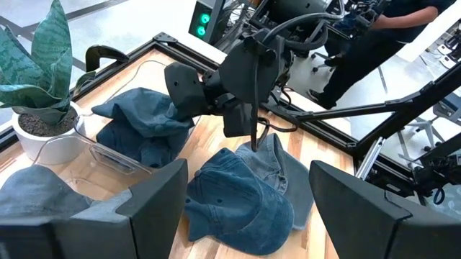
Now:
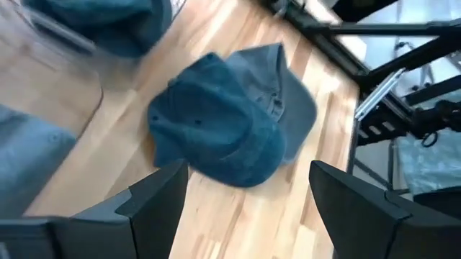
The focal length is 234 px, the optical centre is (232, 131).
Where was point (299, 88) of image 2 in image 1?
[296, 164]
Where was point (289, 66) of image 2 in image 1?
[286, 149]
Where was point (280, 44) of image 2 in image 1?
[274, 134]
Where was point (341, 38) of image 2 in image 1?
[326, 120]
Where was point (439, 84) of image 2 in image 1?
[446, 142]
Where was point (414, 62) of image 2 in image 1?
[387, 132]
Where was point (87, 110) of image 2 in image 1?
hidden
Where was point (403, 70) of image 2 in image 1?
[382, 138]
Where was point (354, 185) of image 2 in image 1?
on the gripper
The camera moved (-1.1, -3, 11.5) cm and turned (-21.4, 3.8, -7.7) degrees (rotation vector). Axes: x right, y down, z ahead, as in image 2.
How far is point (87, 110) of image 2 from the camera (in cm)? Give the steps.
In image 1: hidden, so can't triangulate
Estimated depth ≈ 31.5 cm
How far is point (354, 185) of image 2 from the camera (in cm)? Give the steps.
In image 1: it moves with the camera, so can't triangulate
Estimated depth ≈ 7.8 cm
